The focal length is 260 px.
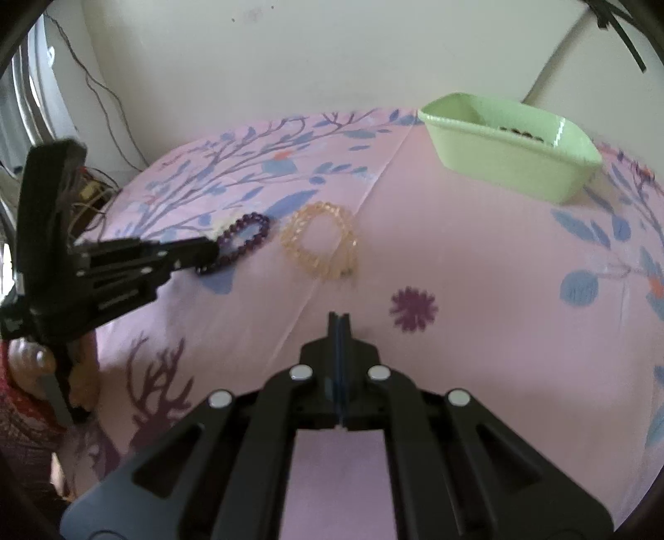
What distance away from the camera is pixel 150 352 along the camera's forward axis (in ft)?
0.465

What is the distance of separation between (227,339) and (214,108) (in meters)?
0.484

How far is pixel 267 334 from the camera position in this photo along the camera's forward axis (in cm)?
13.7

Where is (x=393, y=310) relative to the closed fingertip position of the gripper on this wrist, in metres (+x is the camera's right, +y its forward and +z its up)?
(0.030, 0.001, 0.012)

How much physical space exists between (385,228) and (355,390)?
4.63 inches

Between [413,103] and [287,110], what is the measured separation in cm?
21.2

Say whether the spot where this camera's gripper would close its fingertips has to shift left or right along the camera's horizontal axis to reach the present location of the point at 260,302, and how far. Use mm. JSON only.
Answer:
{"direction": "left", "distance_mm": 47}

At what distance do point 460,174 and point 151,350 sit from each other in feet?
0.960

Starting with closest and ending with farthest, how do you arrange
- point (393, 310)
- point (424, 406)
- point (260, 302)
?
point (424, 406) → point (393, 310) → point (260, 302)

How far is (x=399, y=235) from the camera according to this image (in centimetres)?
16.6

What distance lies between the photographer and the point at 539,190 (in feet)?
0.510

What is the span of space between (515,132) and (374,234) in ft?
0.817

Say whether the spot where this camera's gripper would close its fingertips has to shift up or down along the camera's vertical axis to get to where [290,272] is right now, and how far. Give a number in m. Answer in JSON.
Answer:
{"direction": "up", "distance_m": 0.030}

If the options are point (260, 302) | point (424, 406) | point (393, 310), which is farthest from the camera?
point (260, 302)

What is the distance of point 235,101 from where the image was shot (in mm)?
384

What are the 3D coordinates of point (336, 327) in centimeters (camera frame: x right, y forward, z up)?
(0.1, 11.0, -2.8)

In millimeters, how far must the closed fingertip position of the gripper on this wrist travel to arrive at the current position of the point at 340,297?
22

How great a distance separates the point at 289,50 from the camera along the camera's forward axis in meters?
0.284

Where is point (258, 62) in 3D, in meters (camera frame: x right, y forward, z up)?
(-0.127, 0.309, 0.330)

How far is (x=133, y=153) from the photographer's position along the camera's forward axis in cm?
54.5

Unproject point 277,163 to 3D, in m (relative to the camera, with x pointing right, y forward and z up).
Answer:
(-0.070, 0.286, 0.119)

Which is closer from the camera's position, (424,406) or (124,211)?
(424,406)

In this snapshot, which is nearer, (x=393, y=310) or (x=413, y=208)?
(x=393, y=310)

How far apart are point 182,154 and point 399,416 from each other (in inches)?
24.13

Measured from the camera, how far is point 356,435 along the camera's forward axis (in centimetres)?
9.3

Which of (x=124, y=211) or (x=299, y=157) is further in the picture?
(x=124, y=211)

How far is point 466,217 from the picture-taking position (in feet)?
0.540
